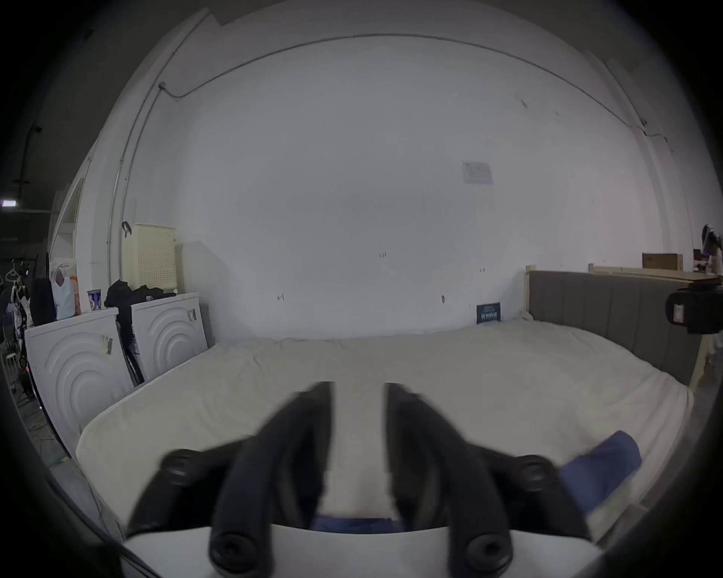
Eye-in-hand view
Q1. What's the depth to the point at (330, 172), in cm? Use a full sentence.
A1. Along the camera's viewing axis, the point at (330, 172) is 118.9 centimeters out.

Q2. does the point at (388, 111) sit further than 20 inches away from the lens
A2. yes

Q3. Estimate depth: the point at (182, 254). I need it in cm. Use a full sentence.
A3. The point at (182, 254) sits 130.1 centimeters from the camera.

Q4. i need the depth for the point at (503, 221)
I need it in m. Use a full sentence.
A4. The point at (503, 221) is at a depth of 1.153 meters.

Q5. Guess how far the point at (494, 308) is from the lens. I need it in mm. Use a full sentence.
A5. From the lens, the point at (494, 308) is about 1204 millimeters away.

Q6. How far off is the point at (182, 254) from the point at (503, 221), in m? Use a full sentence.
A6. The real-world distance between the point at (503, 221) and the point at (182, 254) is approximately 2.361 meters.

